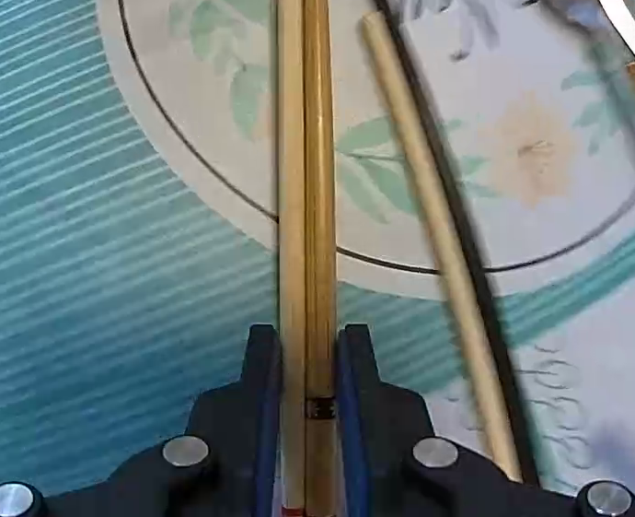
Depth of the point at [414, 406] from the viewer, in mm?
roughly 96 mm
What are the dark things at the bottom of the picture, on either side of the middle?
Your gripper's fingers
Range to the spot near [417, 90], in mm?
roughly 144 mm
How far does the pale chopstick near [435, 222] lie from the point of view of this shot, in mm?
roughly 142 mm
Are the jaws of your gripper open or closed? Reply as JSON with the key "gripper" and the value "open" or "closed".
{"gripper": "open"}
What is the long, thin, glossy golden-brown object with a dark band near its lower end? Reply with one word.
Chopstick
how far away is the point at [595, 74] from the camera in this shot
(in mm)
roughly 154 mm
